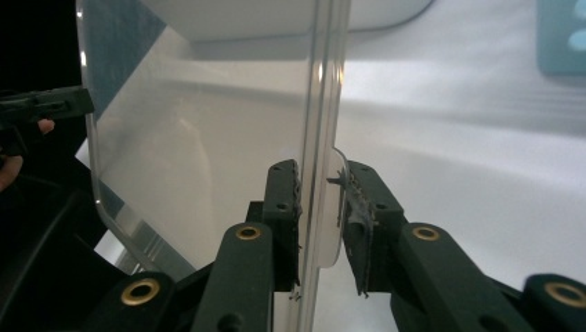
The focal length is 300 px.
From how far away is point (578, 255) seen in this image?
98 mm

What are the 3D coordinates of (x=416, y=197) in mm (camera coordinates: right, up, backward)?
(56, -14, -135)

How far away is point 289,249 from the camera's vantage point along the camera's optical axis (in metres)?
0.078

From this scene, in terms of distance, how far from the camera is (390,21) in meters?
0.185

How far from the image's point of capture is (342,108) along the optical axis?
182 millimetres

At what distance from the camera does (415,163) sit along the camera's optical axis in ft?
0.465

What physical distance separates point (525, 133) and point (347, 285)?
0.097m

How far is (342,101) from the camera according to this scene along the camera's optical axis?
7.24 inches

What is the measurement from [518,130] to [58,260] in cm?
39.7

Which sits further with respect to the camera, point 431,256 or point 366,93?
point 366,93

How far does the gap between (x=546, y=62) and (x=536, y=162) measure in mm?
42

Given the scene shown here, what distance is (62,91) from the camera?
0.283 metres

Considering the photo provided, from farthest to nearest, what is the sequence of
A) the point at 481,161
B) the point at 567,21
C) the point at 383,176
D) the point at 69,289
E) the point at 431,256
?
1. the point at 69,289
2. the point at 383,176
3. the point at 481,161
4. the point at 567,21
5. the point at 431,256

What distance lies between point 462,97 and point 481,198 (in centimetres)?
5.2

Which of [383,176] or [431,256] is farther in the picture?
[383,176]

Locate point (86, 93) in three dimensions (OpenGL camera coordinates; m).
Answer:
(-0.202, 0.072, -0.293)

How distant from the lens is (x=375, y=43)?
190 millimetres
